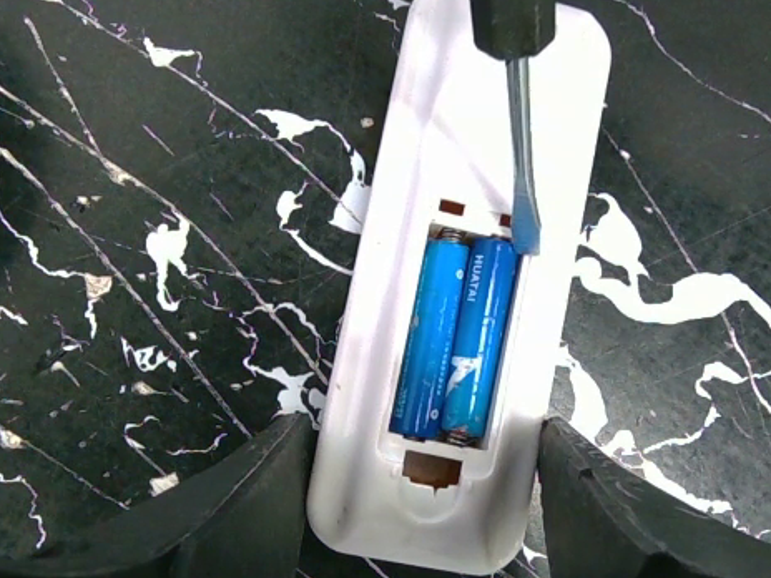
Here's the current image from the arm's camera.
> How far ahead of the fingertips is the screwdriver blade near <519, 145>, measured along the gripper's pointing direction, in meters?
It's 0.024 meters.
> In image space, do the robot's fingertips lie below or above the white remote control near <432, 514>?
In the picture, the robot's fingertips are above the white remote control near <432, 514>.
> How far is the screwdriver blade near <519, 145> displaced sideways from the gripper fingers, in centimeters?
Maybe 1.8 centimeters to the right.
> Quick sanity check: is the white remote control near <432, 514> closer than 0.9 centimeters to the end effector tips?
nope
